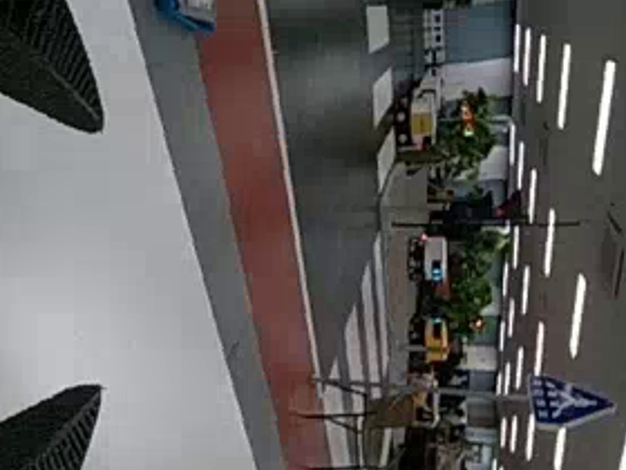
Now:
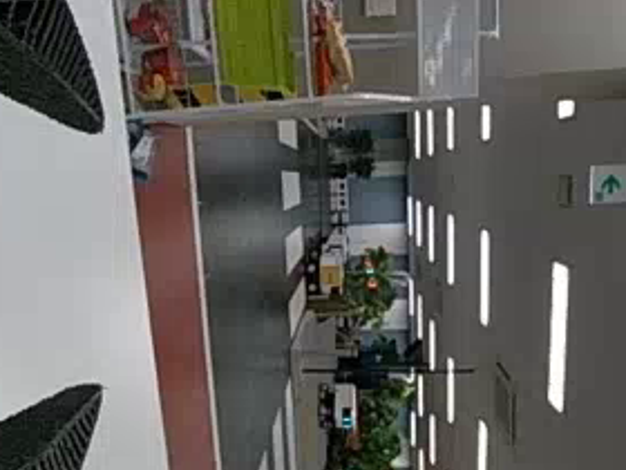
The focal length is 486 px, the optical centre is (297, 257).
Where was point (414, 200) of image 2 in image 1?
[523, 29]
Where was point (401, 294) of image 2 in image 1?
[501, 141]
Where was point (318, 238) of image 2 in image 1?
[409, 82]
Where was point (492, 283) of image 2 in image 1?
[613, 124]
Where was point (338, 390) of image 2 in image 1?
[428, 243]
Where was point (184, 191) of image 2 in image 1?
[256, 39]
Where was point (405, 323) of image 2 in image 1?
[504, 173]
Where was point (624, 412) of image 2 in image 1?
out of view
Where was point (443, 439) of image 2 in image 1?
[537, 291]
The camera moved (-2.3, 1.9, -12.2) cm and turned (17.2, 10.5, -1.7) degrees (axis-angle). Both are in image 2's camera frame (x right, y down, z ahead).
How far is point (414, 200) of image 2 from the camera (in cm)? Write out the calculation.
Match in image 1: (523, 29)
Lens distortion: small
With the camera's turn undone = (523, 29) rotated by (-17.2, -10.5, 1.7) degrees = (412, 202)
Disparity in x = 412 - 414 = -2 px, too small to triangulate
Estimated depth ~ 848.5 cm
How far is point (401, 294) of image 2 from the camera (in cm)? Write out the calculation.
Match in image 1: (501, 141)
Lens distortion: small
With the camera's turn undone = (501, 141) rotated by (-17.2, -10.5, 1.7) degrees = (400, 296)
Disparity in y = 296 - 294 = 2 px, too small to triangulate
Estimated depth ~ 779.2 cm
